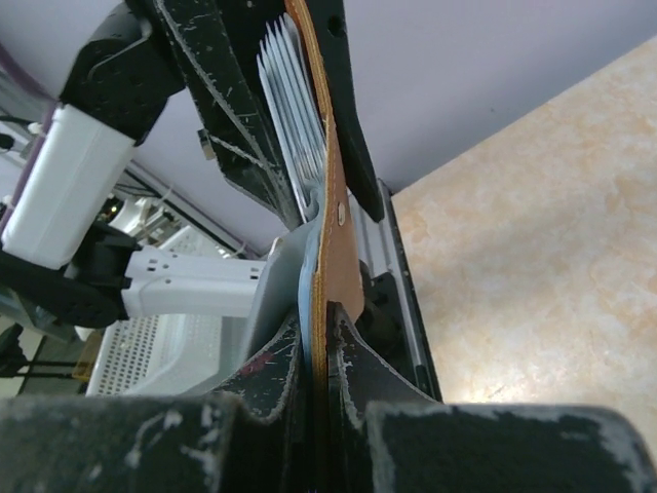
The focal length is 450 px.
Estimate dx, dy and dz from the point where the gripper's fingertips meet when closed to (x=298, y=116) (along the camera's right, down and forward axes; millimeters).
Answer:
(-9, -71, 20)

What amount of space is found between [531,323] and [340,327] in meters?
0.42

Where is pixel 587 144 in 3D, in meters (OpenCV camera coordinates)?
(0.321, -0.127, 0.543)

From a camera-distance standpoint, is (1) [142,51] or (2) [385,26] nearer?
(1) [142,51]

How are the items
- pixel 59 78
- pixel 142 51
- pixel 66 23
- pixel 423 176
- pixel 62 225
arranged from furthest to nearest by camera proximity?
pixel 423 176 > pixel 59 78 > pixel 66 23 > pixel 62 225 > pixel 142 51

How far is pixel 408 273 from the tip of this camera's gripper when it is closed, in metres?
0.48

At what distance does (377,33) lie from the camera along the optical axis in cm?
59.2

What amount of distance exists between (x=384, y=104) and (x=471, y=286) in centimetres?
30.7

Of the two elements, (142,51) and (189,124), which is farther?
(189,124)

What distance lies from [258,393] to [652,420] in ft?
1.36

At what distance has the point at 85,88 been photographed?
0.940ft

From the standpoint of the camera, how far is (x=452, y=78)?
0.64 metres

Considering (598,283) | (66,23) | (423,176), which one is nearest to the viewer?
(598,283)

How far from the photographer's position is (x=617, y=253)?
448mm

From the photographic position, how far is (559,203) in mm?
523

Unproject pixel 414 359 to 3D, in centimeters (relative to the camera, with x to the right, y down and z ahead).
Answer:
(10.3, 13.6, 53.0)

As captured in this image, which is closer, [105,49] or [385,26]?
[105,49]

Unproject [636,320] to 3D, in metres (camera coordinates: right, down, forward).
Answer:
(0.286, 0.069, 0.404)

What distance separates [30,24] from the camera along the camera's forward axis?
0.57 metres

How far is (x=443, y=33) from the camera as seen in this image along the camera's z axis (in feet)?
1.95

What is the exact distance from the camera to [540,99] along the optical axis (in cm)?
66.7

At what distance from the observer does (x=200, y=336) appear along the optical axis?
73.0 centimetres

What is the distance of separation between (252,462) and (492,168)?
0.64 metres

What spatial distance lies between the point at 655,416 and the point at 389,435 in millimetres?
437

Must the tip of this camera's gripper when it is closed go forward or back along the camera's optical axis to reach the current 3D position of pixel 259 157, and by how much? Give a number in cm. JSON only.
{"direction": "forward", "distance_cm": 4.2}

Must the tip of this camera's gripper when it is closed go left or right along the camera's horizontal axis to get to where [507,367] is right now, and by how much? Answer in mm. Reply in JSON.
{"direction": "right", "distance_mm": 189}

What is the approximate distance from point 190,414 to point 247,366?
5.9 centimetres
